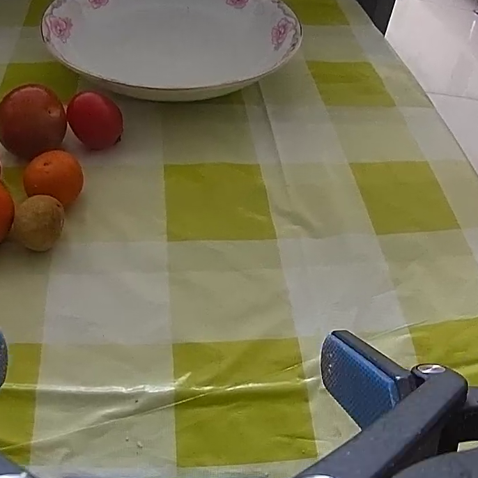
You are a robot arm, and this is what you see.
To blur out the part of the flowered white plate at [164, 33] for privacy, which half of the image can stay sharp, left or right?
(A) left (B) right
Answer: B
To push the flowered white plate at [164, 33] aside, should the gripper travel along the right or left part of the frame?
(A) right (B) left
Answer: B
